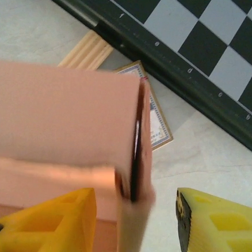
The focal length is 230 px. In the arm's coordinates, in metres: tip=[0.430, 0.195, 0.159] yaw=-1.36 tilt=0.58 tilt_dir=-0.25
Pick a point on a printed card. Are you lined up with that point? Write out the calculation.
Printed card: at (156, 122)
Spot straight below the gripper: (101, 163)
Error right in the image ≈ 0.059 m
Error up in the image ≈ 0.035 m
Image right, in the arm's axes = (cos(yaw), sin(yaw)) = (cos(-1.36), sin(-1.36)) = (0.209, -0.978)
Image up, in the arm's axes = (-sin(yaw), cos(yaw)) = (0.978, 0.209)
Move = error right × image right + error up × image up = 0.059 × (0.209, -0.978) + 0.035 × (0.978, 0.209) = (0.047, -0.050) m
Goal = tip + move = (0.430, 0.195) + (0.047, -0.050) = (0.477, 0.145) m
Distance to move = √(0.047² + (-0.050)²) = 0.069 m
Lined up (within 0.02 m)? 0.069 ≥ 0.02, so no
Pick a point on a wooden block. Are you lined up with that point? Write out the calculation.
Wooden block: at (86, 53)
Spot straight below the gripper: (101, 163)
Error right in the image ≈ -0.011 m
Error up in the image ≈ 0.101 m
Image right, in the arm's axes = (cos(yaw), sin(yaw)) = (cos(-1.36), sin(-1.36)) = (0.209, -0.978)
Image up, in the arm's axes = (-sin(yaw), cos(yaw)) = (0.978, 0.209)
Move = error right × image right + error up × image up = -0.011 × (0.209, -0.978) + 0.101 × (0.978, 0.209) = (0.096, 0.032) m
Goal = tip + move = (0.430, 0.195) + (0.096, 0.032) = (0.526, 0.227) m
Distance to move = √(0.096² + 0.032²) = 0.101 m
Lined up (within 0.02 m)? 0.101 ≥ 0.02, so no
